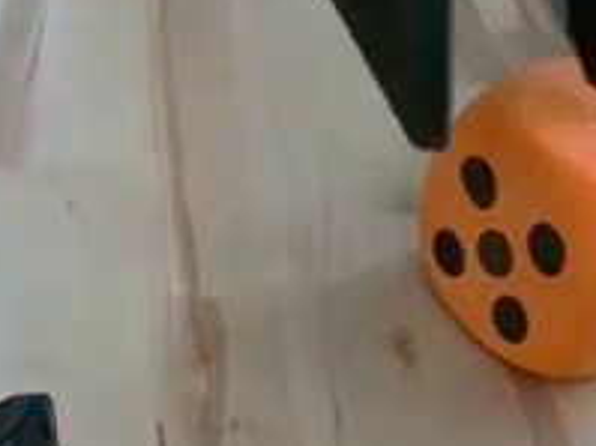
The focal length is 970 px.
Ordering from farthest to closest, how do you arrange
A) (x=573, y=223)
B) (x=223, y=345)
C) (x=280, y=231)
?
(x=280, y=231)
(x=223, y=345)
(x=573, y=223)

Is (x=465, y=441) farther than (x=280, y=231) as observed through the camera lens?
No

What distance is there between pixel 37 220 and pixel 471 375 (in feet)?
0.528

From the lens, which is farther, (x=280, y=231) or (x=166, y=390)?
(x=280, y=231)

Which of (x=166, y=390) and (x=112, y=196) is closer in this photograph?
(x=166, y=390)

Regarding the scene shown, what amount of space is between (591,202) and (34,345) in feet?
0.572

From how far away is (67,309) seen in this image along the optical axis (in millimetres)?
319

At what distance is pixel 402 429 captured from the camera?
30.5cm

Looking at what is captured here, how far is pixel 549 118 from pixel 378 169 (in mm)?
112

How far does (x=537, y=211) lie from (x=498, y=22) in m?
0.247

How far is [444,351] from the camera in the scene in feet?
1.092

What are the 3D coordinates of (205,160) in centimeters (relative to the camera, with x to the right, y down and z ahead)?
(-3.7, -2.4, 38.9)

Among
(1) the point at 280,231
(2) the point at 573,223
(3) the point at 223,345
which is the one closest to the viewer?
(2) the point at 573,223

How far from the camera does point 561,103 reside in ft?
1.011

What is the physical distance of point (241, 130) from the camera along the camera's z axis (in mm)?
409

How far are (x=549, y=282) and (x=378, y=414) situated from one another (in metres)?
0.067

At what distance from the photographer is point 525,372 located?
1.089ft

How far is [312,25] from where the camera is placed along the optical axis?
48.2cm

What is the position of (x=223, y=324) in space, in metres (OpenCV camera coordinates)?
(-0.025, 0.034, 0.326)

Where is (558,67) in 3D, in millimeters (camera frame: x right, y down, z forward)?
(86, -51, 327)

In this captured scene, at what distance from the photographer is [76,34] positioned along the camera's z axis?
17.35 inches

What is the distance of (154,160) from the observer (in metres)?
0.384

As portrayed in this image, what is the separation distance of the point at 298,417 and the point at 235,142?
0.138 m
